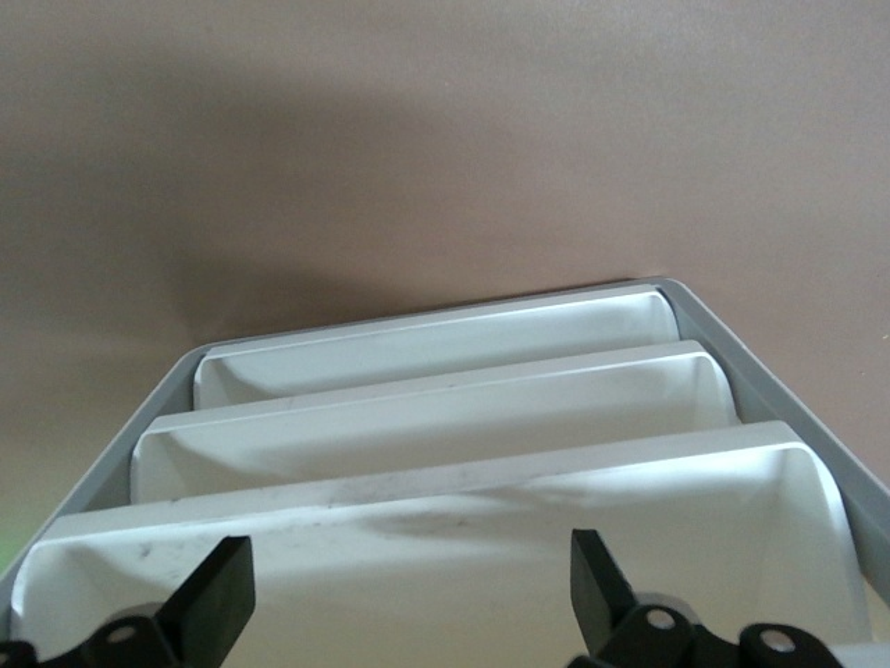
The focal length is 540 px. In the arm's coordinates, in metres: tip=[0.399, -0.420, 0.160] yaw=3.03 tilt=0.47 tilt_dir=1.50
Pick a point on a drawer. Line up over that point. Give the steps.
Drawer: at (445, 508)
Where the gripper would land: (416, 518)
Offset right in the image ~ 0.010 m
Offset up in the image ~ 0.003 m
Image right, in the arm's axes = (cos(yaw), sin(yaw)) = (cos(3.03), sin(3.03)) = (-0.994, 0.111)
Image up, in the arm's axes = (-sin(yaw), cos(yaw)) = (-0.111, -0.994)
Move = offset right * image right + offset up * image up = 0.010 * (-0.994, 0.111) + 0.003 * (-0.111, -0.994) = (-0.010, -0.002) m
New position = tip + move = (0.399, -0.420) + (-0.010, -0.002) = (0.389, -0.422) m
Length of the move = sqrt((-0.010)**2 + (-0.002)**2) = 0.010 m
Lined up before the move (within 0.02 m)? 0.010 < 0.02, so yes
